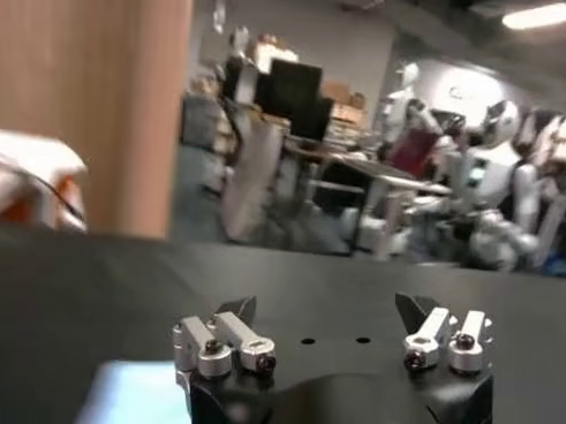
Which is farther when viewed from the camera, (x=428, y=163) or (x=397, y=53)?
(x=397, y=53)

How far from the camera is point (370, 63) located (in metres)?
6.67

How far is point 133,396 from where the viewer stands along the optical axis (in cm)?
28.9

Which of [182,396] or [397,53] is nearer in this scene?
[182,396]

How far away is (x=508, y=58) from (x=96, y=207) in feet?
22.86

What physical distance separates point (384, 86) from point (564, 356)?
22.664 ft

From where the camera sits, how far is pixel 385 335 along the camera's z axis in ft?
1.41

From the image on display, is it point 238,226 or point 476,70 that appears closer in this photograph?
point 238,226

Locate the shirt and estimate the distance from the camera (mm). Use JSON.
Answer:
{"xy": [133, 392], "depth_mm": 293}

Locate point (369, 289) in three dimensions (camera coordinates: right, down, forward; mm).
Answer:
(125, 112, 535)

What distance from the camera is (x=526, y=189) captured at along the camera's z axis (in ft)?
5.66

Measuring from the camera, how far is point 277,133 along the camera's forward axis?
238.3 centimetres

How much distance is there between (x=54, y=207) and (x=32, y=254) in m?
0.65

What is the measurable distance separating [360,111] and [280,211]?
477.5cm

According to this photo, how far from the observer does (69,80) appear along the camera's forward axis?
1.55 meters

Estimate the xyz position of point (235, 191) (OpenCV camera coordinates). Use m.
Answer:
(-0.351, -0.152, 2.905)

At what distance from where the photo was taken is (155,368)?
0.32 metres

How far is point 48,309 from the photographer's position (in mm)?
370
